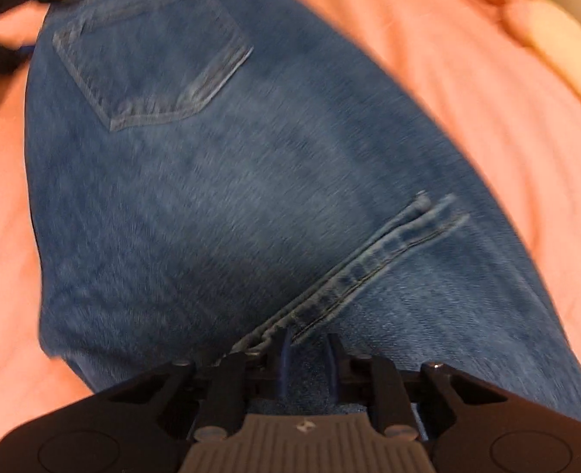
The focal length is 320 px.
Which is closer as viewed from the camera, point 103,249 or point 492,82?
point 103,249

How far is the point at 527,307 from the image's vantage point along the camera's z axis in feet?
0.498

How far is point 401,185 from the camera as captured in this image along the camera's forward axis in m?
0.170

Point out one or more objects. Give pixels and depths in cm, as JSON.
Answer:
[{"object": "jeans", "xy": [231, 213], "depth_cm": 16.2}]

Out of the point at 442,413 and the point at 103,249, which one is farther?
the point at 103,249

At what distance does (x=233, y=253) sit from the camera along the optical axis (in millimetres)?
156

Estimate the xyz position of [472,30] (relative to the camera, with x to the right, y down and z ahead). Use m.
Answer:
(0.214, -0.259, 0.287)

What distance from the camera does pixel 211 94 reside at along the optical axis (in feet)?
0.607

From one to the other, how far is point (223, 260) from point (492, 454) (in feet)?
0.448

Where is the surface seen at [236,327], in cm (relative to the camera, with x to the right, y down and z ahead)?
(-2.5, 4.2, 14.5)

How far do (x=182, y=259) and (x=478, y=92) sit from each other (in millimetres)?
283

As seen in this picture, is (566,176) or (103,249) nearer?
(103,249)

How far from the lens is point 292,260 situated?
0.157 m

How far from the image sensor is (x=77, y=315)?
137 millimetres

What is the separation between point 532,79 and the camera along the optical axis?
10.87 inches

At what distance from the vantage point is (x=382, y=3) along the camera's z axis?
27.3 centimetres
